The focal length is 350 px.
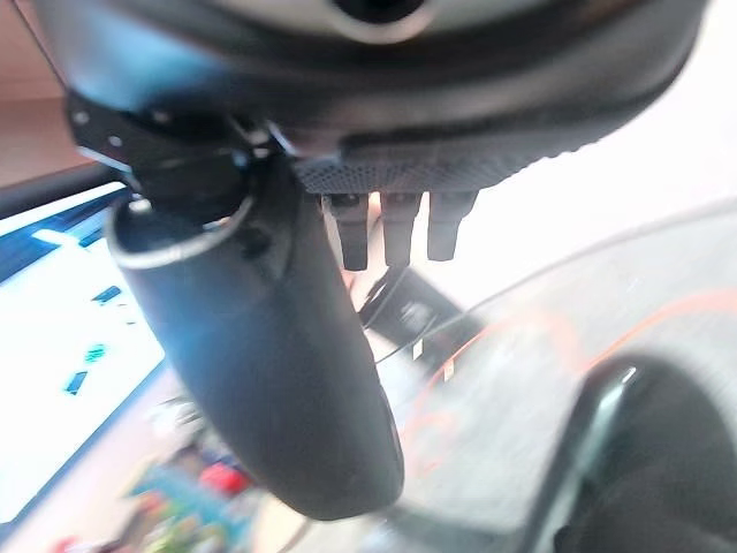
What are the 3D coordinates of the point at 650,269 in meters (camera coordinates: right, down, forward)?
(0.194, -0.013, 0.239)

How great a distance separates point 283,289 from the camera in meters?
0.061

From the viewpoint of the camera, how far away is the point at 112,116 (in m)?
0.048

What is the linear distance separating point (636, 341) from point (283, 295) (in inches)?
9.72

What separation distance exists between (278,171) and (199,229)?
1.6 cm

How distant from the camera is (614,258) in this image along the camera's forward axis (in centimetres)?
27.5

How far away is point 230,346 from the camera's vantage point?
0.063 m

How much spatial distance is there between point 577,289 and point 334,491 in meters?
0.279

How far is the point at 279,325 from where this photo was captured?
0.209 feet

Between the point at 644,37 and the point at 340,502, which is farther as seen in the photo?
the point at 340,502

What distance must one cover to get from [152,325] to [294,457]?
0.044 metres

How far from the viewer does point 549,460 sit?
0.234 metres

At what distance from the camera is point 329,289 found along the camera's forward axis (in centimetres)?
7.0

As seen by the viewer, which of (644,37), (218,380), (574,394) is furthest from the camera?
(574,394)

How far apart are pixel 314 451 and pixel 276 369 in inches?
1.03

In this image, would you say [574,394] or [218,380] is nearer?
[218,380]

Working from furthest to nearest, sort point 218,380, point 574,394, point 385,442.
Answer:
1. point 574,394
2. point 385,442
3. point 218,380

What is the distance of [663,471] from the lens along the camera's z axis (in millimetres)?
173

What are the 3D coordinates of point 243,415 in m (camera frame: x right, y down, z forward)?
(-0.026, 0.027, 0.072)

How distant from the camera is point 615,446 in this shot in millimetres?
200

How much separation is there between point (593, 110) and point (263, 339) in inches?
2.52

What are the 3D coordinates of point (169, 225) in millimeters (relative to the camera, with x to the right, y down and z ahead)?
(-33, -10, 57)
